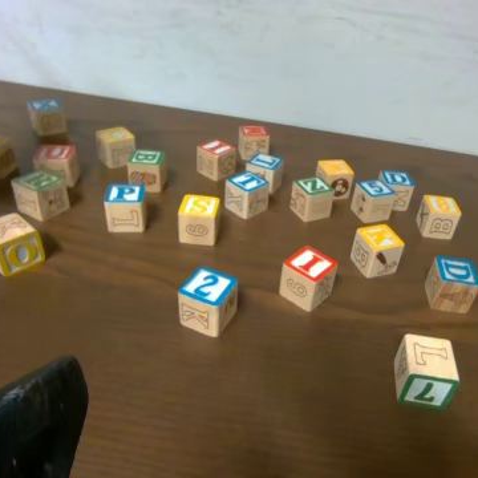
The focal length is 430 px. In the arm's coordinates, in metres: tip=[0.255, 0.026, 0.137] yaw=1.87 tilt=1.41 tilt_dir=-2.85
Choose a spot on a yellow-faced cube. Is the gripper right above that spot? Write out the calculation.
Yellow-faced cube: pixel (201, 206)
Spot straight below the gripper: below the image
Offset right in the image ≈ -0.073 m
Offset up in the image ≈ 0.249 m
Image right, in the arm's axes = (cos(yaw), sin(yaw)) = (cos(1.87), sin(1.87)) = (-0.295, 0.956)
Image up, in the arm's axes = (-sin(yaw), cos(yaw)) = (-0.956, -0.295)
Move = offset right × image right + offset up × image up = -0.073 × (-0.295, 0.956) + 0.249 × (-0.956, -0.295) = (-0.217, -0.143) m
Target = tip + move = (0.255, 0.026) + (-0.217, -0.143) = (0.038, -0.117) m
Length of the move = √((-0.217)² + (-0.143)²) = 0.260 m
Lined up (within 0.02 m)? 0.260 ≥ 0.02, so no
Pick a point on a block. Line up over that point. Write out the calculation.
Block: pixel (210, 290)
Spot straight below the gripper: below the image
Offset right in the image ≈ -0.048 m
Offset up in the image ≈ 0.153 m
Image right, in the arm's axes = (cos(yaw), sin(yaw)) = (cos(1.87), sin(1.87)) = (-0.295, 0.956)
Image up, in the arm's axes = (-sin(yaw), cos(yaw)) = (-0.956, -0.295)
Move = offset right × image right + offset up × image up = -0.048 × (-0.295, 0.956) + 0.153 × (-0.956, -0.295) = (-0.132, -0.091) m
Target = tip + move = (0.255, 0.026) + (-0.132, -0.091) = (0.123, -0.065) m
Length of the move = √((-0.132)² + (-0.091)²) = 0.160 m
Already lined up (within 0.02 m)? 0.160 ≥ 0.02, so no
